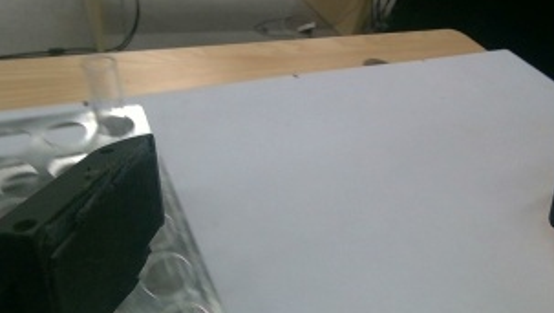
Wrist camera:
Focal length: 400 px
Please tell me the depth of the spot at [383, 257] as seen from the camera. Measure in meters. approximately 0.278 m
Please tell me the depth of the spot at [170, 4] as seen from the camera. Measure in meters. approximately 1.924 m
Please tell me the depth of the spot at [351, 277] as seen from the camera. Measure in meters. approximately 0.263 m
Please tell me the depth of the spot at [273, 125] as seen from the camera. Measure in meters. approximately 0.359 m
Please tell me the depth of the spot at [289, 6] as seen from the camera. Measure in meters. approximately 2.155 m
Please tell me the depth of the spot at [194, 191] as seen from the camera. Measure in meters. approximately 0.290 m
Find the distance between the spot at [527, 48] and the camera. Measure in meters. approximately 1.122 m
